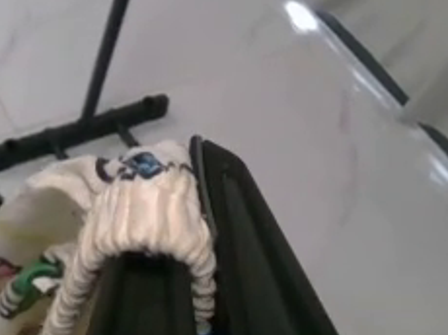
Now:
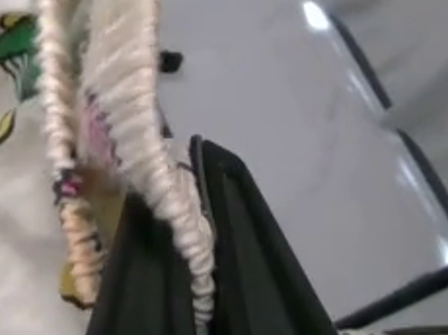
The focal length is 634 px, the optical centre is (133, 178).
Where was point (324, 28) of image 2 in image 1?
[313, 27]
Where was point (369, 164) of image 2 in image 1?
[398, 171]
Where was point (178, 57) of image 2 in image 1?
[163, 100]
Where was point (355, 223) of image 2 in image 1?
[400, 243]
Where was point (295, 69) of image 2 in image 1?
[292, 81]
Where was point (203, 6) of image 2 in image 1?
[177, 34]
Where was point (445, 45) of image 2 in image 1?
out of view
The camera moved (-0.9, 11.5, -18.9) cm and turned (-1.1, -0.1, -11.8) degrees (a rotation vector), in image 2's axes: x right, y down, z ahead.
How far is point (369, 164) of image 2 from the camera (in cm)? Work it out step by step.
In image 1: (398, 171)
Lens distortion: small
Without the rotation = (398, 171) rotated by (1.1, 0.1, 11.8) degrees = (396, 213)
Disparity in y = 213 − 164 = 49 px
Pixels from centre = 213 − 178 = 35 px
Depth = (focal length × move down − pixels from centre × move ahead) ÷ disparity = (634 × 11.5 − 35 × (-18.9)) ÷ 49 = (7291 − (-661.5)) ÷ 49 = 7952.5 ÷ 49 = 162.3 cm
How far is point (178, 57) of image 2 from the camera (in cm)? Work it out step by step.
In image 1: (163, 100)
Lens distortion: small
Without the rotation = (163, 100) rotated by (1.1, 0.1, 11.8) degrees = (181, 96)
Disparity in y = 96 − 57 = 39 px
Pixels from centre = 96 − 178 = -82 px
Depth = (focal length × move down − pixels from centre × move ahead) ÷ disparity = (634 × 11.5 − (-82) × (-18.9)) ÷ 39 = (7291 − 1549.8) ÷ 39 = 5741.2 ÷ 39 = 147.2 cm
